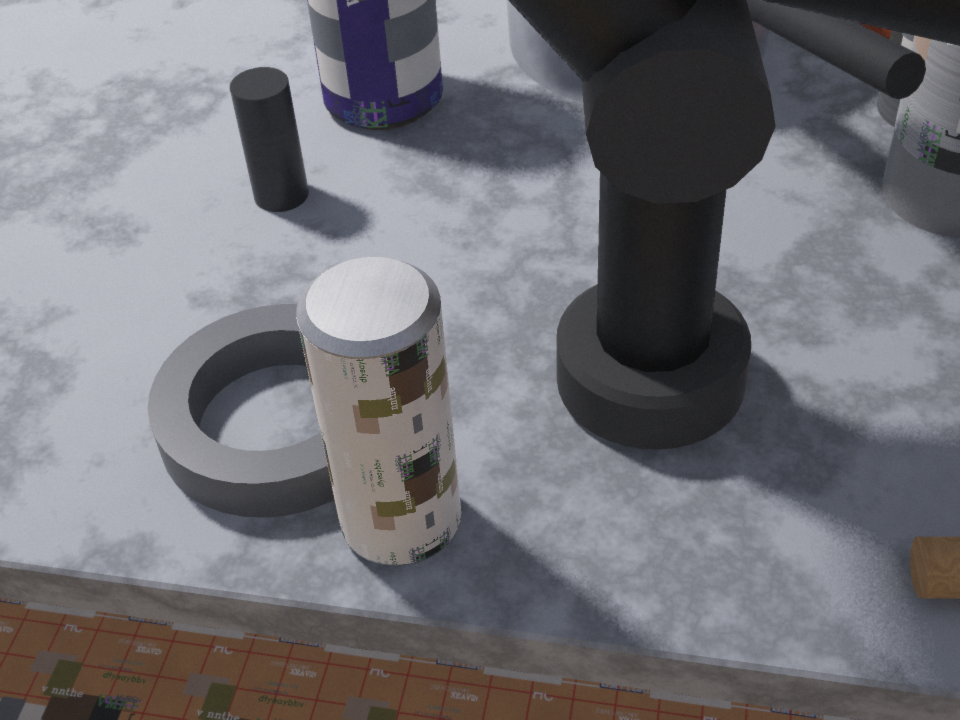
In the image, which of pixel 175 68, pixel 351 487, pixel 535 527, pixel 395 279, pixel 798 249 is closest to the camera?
pixel 395 279

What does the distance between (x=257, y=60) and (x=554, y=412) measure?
362 mm

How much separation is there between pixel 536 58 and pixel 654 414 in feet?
1.003

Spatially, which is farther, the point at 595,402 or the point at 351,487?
the point at 595,402

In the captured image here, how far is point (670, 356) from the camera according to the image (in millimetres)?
562

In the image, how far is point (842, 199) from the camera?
27.59 inches

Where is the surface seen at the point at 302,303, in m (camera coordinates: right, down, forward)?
(-0.065, -0.021, 0.468)

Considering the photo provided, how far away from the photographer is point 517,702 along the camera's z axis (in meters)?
1.209

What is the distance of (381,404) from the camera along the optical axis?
0.468m

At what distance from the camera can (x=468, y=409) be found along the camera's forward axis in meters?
0.606

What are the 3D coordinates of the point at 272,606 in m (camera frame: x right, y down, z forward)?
(-0.087, 0.104, 0.538)

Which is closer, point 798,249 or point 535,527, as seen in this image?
point 535,527

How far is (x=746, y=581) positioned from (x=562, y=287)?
0.645ft

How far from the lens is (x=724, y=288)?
2.151ft

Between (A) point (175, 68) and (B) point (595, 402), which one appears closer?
(B) point (595, 402)

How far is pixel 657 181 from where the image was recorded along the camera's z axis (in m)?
0.479

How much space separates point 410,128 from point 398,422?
0.333 meters

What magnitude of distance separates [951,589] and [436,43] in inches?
16.78

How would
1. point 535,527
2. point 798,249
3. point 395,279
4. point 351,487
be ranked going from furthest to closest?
1. point 798,249
2. point 535,527
3. point 351,487
4. point 395,279

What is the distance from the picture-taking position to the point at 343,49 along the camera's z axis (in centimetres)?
72.5

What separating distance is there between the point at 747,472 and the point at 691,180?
0.507 ft

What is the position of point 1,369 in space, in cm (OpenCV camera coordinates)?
(-24.0, 0.5, 64.0)

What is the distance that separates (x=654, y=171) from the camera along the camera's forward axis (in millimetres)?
476
